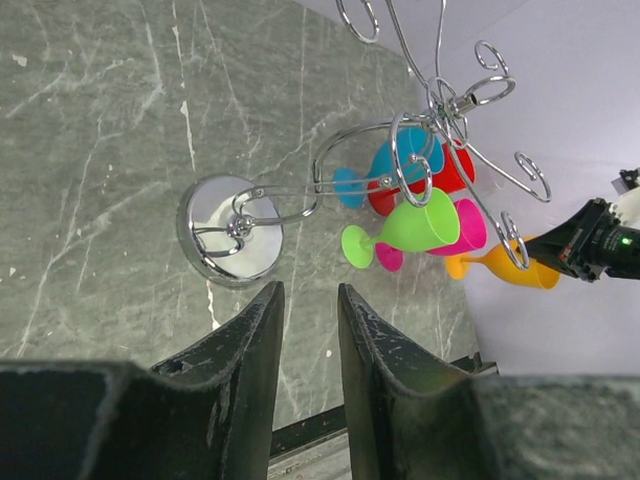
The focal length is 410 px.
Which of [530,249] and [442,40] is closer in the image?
[530,249]

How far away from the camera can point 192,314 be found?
0.46m

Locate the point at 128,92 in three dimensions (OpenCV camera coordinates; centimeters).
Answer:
(-23.0, -17.6, 48.3)

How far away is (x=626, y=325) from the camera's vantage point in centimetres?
71.3

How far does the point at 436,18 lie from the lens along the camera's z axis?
861 mm

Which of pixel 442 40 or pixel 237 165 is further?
pixel 442 40

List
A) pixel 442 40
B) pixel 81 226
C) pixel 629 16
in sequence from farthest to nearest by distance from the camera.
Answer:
pixel 442 40, pixel 629 16, pixel 81 226

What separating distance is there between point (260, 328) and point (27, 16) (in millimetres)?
515

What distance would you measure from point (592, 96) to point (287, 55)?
56.2 centimetres

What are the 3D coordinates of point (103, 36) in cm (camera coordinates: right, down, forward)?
(-25.9, -24.4, 48.0)

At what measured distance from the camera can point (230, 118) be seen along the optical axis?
0.58 m

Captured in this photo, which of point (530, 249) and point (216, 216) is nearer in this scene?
point (216, 216)

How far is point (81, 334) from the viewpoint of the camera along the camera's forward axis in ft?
1.26

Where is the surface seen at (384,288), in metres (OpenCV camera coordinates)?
(0.111, 0.084, 0.705)

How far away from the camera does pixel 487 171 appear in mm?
891

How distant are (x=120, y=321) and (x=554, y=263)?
549 mm

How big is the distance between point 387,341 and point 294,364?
469 millimetres

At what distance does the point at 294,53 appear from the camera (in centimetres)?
71.2

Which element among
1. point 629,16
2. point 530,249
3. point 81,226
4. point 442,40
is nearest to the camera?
point 81,226

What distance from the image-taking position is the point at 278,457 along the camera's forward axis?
490mm

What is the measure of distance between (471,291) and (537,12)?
23.22 inches

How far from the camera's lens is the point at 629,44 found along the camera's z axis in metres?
0.71

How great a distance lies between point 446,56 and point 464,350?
2.210ft
